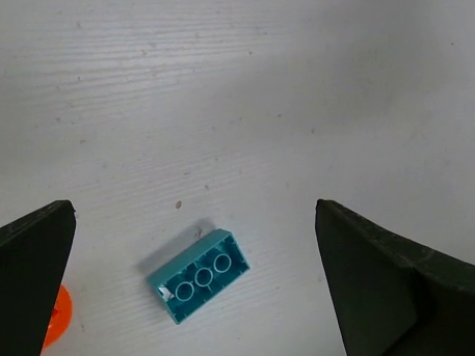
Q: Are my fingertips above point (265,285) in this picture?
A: Yep
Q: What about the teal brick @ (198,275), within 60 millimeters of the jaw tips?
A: Nope
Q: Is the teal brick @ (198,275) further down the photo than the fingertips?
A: Yep
